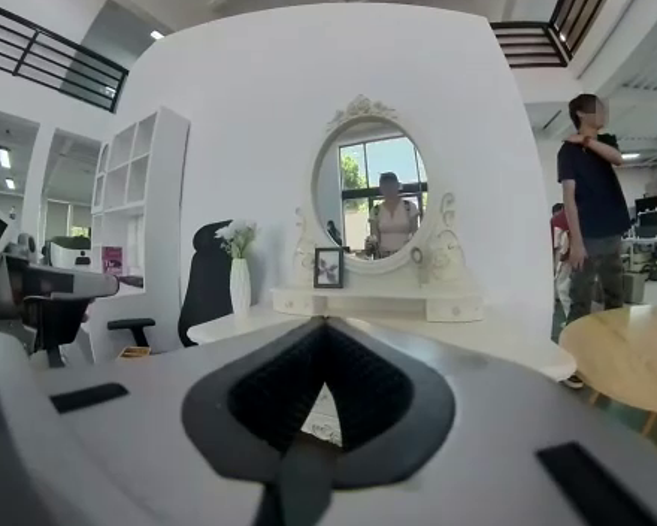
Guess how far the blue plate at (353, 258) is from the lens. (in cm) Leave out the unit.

Not in the image

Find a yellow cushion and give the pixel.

No yellow cushion visible

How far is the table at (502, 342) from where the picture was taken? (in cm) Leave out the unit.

49.5

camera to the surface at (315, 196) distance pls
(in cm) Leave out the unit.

92.8

